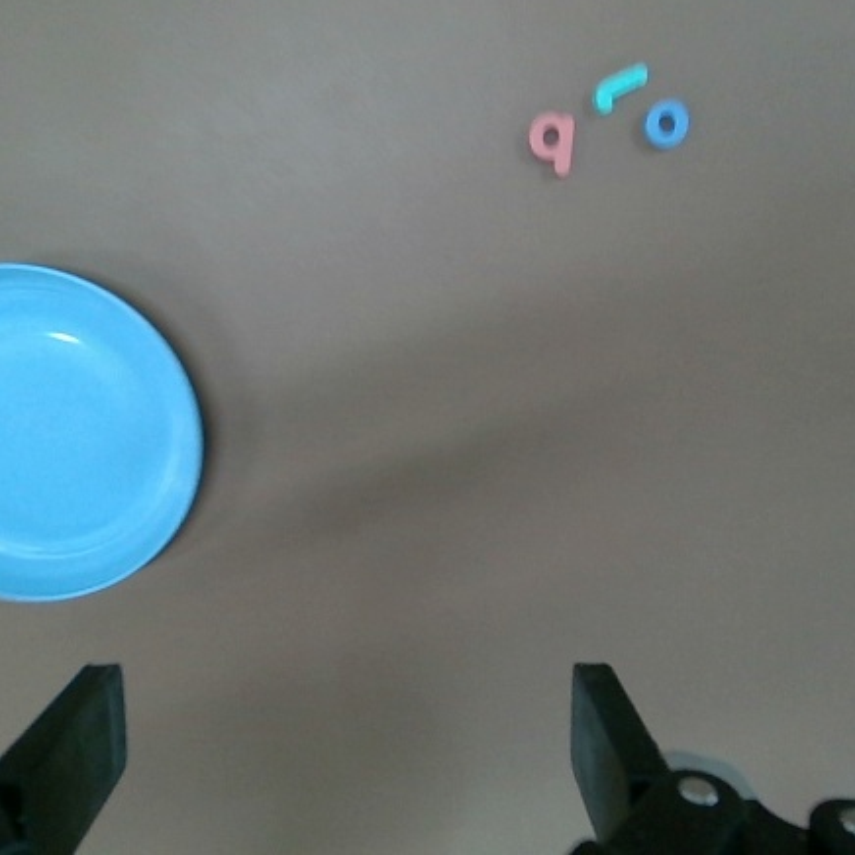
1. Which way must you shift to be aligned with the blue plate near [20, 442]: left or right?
left
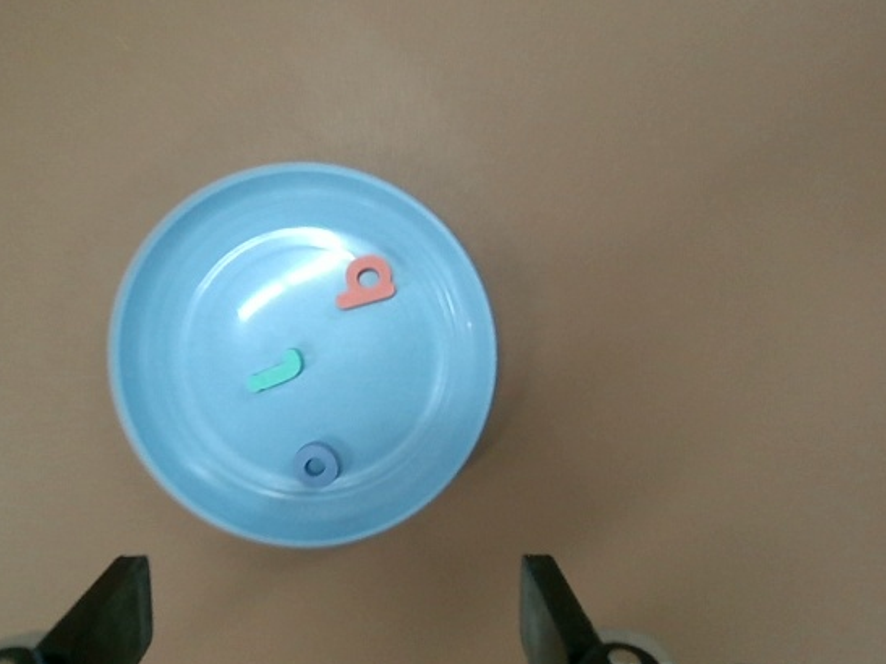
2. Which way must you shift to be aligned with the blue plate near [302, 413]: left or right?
left
